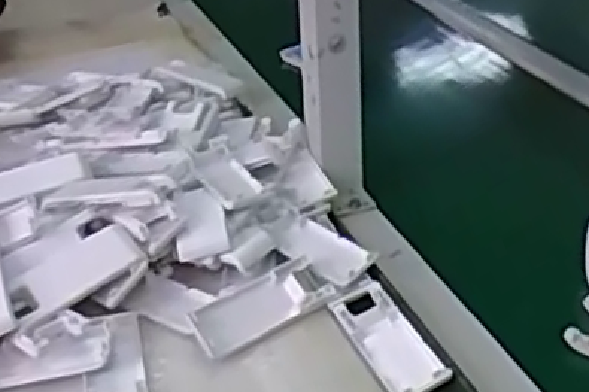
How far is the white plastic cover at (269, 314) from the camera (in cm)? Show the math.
Edge pixels: (197, 340), (314, 275)
True size ~ 9.3 cm
Size in the image = sqrt((314 - 197)**2 + (340 - 275)**2) = 134 px
Focal length ~ 900 px
Depth = focal length * true size / size in the image = 900 * 9.3 / 134 = 62.5 cm
